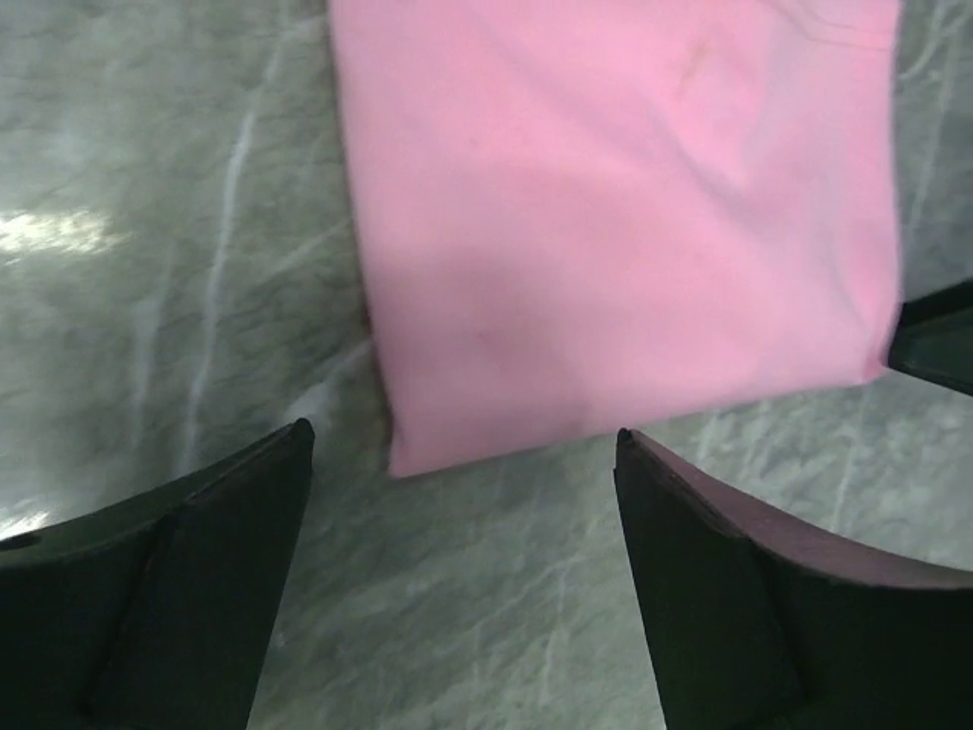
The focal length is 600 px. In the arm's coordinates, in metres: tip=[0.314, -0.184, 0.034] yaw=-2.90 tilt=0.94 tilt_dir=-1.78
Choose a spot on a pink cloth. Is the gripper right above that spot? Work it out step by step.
Pink cloth: at (627, 201)
Going straight down, the gripper lands at: (429, 428)
Error right in the picture ≈ 0.067 m
Error up in the picture ≈ 0.069 m
Picture right, in the arm's axes = (cos(yaw), sin(yaw)) = (cos(-2.90), sin(-2.90)) = (-0.971, -0.239)
Picture up, in the arm's axes = (-sin(yaw), cos(yaw)) = (0.239, -0.971)
Move = error right × picture right + error up × picture up = 0.067 × (-0.971, -0.239) + 0.069 × (0.239, -0.971) = (-0.049, -0.083) m
Goal = tip + move = (0.314, -0.184) + (-0.049, -0.083) = (0.265, -0.267) m
Length of the move = √((-0.049)² + (-0.083)²) = 0.096 m
Lined up (within 0.02 m)? 0.096 ≥ 0.02, so no
